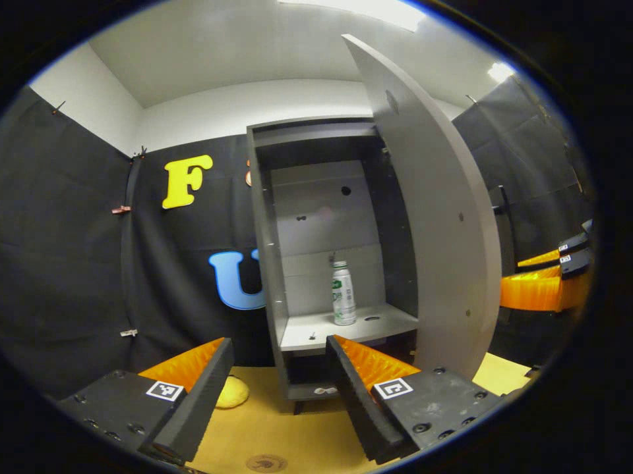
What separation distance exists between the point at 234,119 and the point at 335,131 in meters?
0.948

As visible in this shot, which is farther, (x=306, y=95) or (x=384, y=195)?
(x=306, y=95)

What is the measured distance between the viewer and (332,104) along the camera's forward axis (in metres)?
1.189

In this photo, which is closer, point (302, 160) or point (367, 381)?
point (367, 381)

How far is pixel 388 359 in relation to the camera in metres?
0.107

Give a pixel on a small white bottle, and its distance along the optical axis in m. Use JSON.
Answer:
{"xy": [343, 293], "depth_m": 0.570}

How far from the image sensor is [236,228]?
0.920m

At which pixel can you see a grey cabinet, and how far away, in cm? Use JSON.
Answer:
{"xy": [317, 158], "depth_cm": 70.0}

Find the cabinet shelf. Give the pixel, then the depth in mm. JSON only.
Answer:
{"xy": [310, 329], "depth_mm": 531}

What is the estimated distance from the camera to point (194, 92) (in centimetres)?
117.4

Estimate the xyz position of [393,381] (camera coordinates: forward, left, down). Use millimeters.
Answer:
(76, -43, 79)

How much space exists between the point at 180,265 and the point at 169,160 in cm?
69.4

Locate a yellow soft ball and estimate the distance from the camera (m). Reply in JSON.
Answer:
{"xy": [233, 392], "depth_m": 0.452}

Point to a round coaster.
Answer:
(264, 463)

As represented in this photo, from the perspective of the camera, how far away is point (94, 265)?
1.742 ft

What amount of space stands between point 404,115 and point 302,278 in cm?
65.8

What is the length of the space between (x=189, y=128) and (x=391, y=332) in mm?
1562

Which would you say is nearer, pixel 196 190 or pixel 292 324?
pixel 292 324

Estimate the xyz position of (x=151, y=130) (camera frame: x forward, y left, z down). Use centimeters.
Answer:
(98.4, 113.4, -91.4)

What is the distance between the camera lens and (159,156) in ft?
2.961

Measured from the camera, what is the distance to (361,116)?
1.675ft

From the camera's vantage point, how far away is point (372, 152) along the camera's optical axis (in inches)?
25.89
